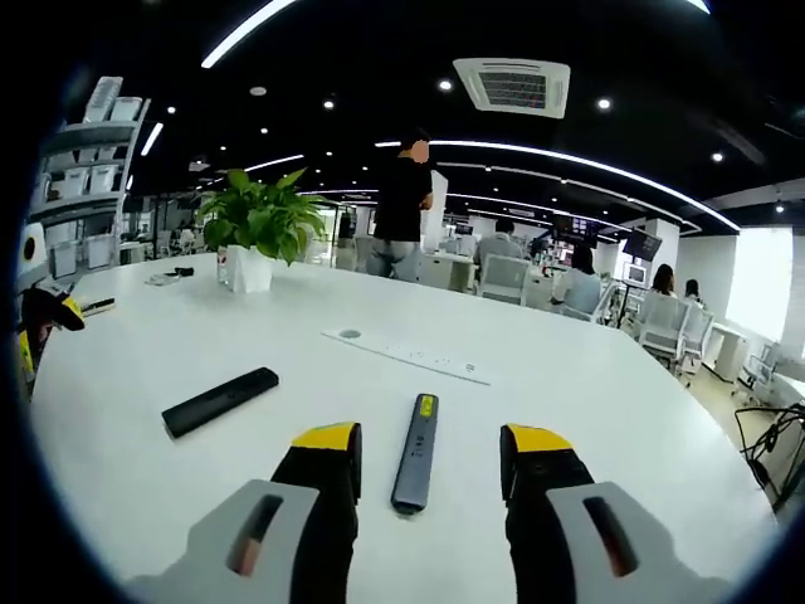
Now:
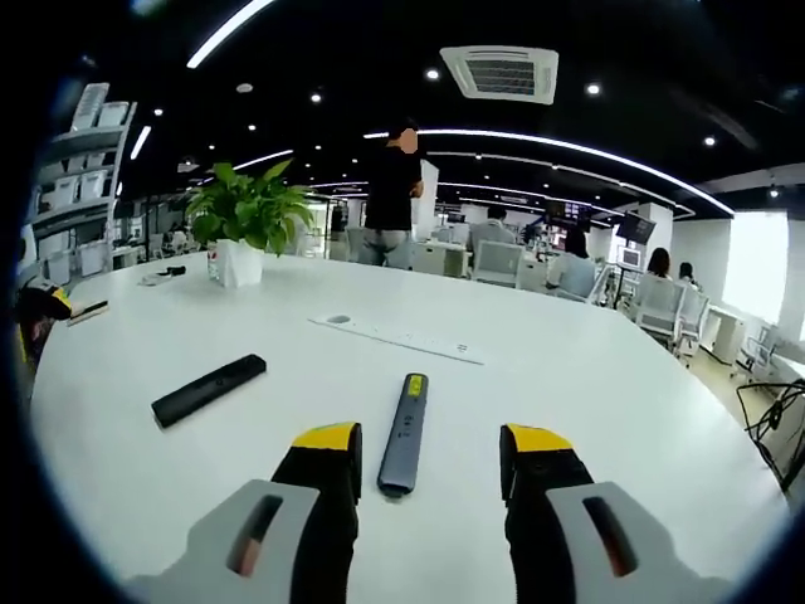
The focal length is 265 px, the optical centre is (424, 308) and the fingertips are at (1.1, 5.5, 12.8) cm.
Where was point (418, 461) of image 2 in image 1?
[429, 480]
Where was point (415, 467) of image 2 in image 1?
[427, 486]
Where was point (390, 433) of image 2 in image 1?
[403, 453]
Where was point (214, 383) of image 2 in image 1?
[226, 395]
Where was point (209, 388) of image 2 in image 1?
[221, 400]
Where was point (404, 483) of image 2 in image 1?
[416, 501]
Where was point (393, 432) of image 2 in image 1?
[405, 452]
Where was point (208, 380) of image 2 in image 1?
[220, 392]
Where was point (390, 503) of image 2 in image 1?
[403, 520]
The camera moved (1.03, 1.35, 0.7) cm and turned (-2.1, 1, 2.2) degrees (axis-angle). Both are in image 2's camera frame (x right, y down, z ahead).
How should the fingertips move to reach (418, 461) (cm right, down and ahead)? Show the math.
Same point in image 1: (429, 480)
Lens distortion: too large to triangulate
Estimated depth ≈ 16.6 cm
Right of the camera ≈ -0.4 cm
Down from the camera ≈ 10.9 cm
From the fingertips = (right, down, depth) - fingertips = (-0.4, 10.9, 16.6) - (1.1, 5.5, 12.8) = (-1.5, 5.4, 3.8) cm
Between the fingers? no
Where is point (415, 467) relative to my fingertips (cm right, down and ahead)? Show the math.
Same point in image 1: (427, 486)
Lens distortion: too large to triangulate
Estimated depth ≈ 15.9 cm
Right of the camera ≈ -0.6 cm
Down from the camera ≈ 10.9 cm
From the fingertips = (right, down, depth) - fingertips = (-0.6, 10.9, 15.9) - (1.1, 5.5, 12.8) = (-1.7, 5.4, 3.1) cm
Between the fingers? no
